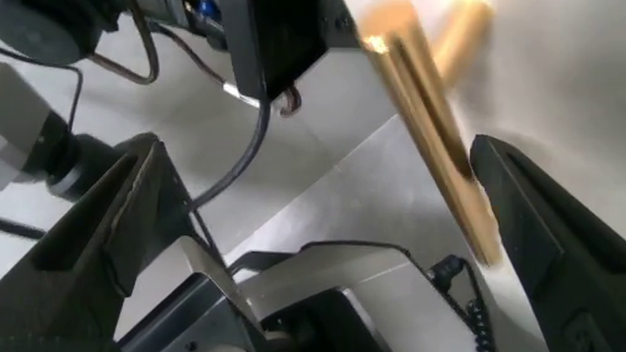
- point (263,189) depth from viewpoint: 42.7 inches
- camera range to point (203,263): 17.4 inches
- nearest pick (point (278,154), point (153,325)): point (153,325)
